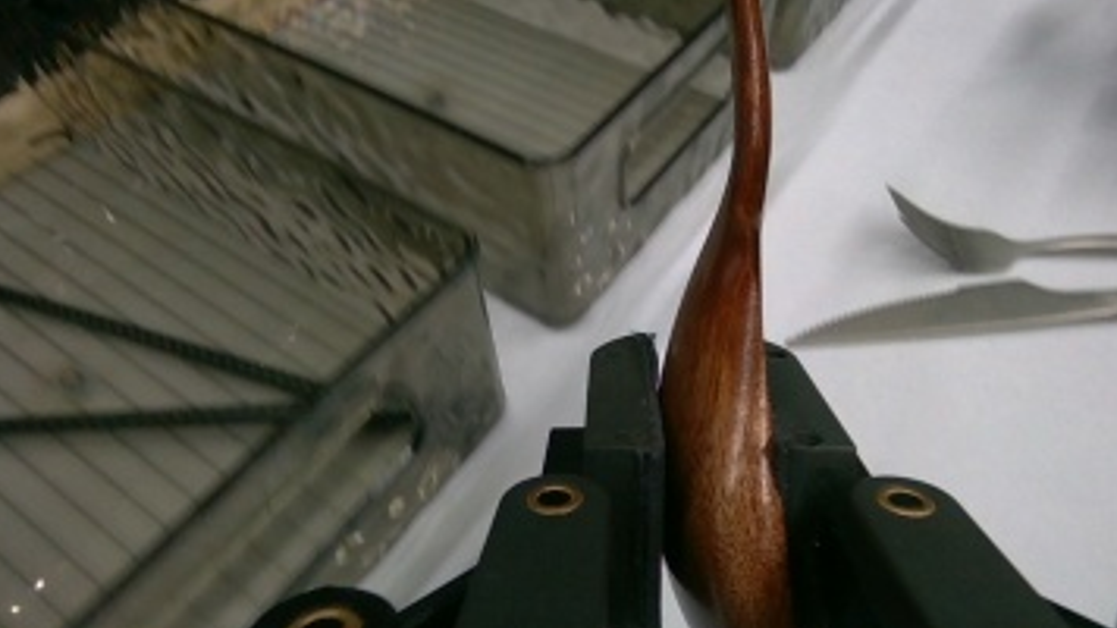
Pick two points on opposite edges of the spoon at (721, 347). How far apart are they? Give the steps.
True size ≈ 1.3 cm
Endpoints: (667, 350), (768, 346)
Size in the image = √((768 − 667)² + (350 − 346)²) = 101 px
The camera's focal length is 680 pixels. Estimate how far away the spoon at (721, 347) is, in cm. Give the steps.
Depth = focal length × true size / size in the image = 680 × 1.3 / 101 = 8.8 cm
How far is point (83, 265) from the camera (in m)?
0.26
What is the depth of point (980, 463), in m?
0.22
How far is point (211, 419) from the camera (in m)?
0.22
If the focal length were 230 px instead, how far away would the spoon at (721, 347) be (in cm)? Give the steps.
Depth = focal length × true size / size in the image = 230 × 1.3 / 101 = 3.0 cm
